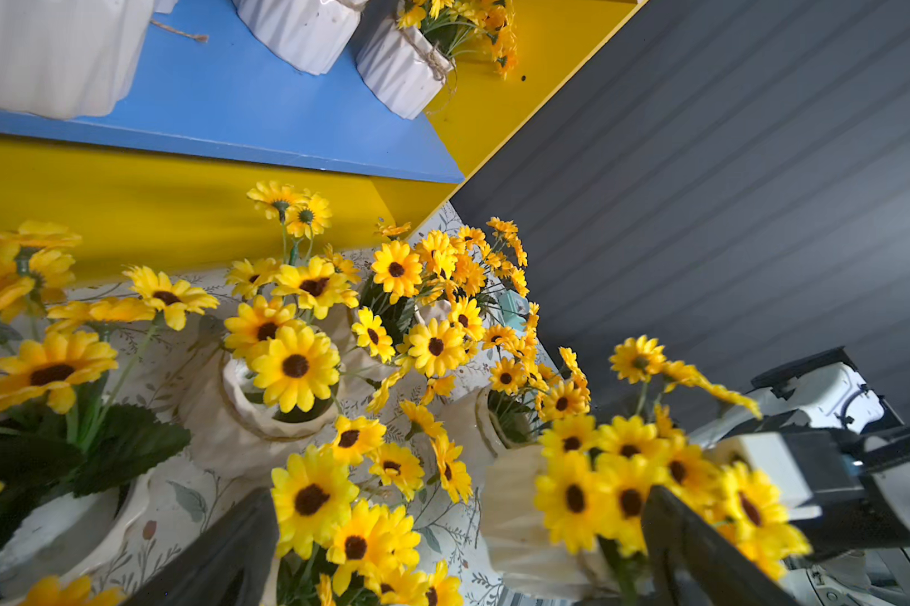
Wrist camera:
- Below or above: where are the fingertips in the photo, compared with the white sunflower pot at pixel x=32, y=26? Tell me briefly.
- In the photo, the fingertips are below the white sunflower pot at pixel x=32, y=26.
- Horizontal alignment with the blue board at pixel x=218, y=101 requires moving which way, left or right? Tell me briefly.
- Left, no doubt.
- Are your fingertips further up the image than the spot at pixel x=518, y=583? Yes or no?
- Yes.
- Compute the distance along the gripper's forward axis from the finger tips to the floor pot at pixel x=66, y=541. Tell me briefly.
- Looks like 35 mm.
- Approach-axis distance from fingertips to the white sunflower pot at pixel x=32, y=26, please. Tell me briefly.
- It's 99 mm.
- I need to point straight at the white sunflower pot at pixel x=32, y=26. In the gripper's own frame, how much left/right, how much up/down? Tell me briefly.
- The gripper should go 153 mm left and 107 mm up.
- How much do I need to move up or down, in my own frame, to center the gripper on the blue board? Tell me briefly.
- You need 82 mm up.
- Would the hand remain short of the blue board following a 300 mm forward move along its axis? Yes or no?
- no
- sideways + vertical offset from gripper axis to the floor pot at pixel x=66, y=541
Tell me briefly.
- It's 167 mm left and 73 mm down.
